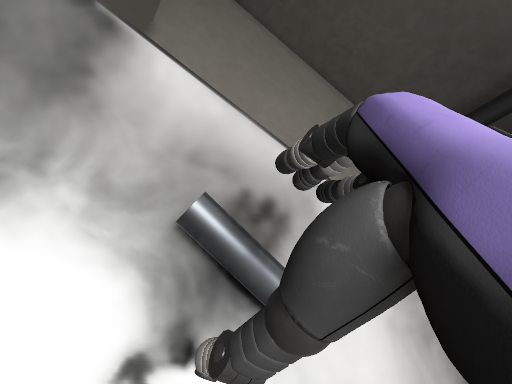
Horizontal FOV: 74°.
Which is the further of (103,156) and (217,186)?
(217,186)

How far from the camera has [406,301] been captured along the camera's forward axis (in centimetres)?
25.1

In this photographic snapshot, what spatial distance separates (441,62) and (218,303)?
1903mm

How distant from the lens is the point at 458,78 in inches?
67.22

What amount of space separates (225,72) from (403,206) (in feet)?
5.124

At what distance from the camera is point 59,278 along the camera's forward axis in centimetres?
14.2

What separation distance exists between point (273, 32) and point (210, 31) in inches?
16.53

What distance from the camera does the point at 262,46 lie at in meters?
1.764

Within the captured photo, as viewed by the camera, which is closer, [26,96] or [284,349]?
[284,349]

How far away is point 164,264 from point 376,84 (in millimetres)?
1950

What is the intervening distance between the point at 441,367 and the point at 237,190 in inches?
7.60

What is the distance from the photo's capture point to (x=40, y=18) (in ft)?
0.614

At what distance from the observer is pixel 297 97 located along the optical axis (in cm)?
174.3

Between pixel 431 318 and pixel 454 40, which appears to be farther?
pixel 454 40

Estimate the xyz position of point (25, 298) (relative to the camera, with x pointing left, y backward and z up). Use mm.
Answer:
(90, -134, -42)

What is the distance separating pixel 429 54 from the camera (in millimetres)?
1671

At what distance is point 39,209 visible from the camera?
5.86 inches

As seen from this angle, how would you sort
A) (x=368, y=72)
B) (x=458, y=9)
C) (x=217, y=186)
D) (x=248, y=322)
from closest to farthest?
(x=248, y=322)
(x=217, y=186)
(x=458, y=9)
(x=368, y=72)

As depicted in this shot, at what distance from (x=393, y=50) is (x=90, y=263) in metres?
1.892

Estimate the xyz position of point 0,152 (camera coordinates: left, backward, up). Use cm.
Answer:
(11.2, -15.0, 1.7)

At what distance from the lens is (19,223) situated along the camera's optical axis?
0.143m

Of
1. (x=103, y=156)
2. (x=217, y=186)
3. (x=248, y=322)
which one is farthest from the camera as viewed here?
(x=217, y=186)

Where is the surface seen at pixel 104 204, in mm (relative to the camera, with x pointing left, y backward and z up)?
(73, -164, -6)
